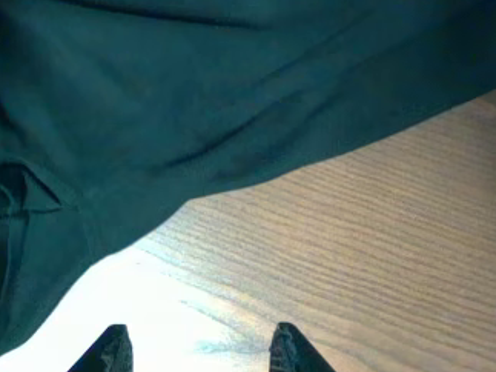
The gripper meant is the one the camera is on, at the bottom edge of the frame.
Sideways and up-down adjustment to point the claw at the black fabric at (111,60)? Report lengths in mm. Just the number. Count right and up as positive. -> -58, +10
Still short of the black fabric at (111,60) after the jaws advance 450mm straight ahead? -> nope
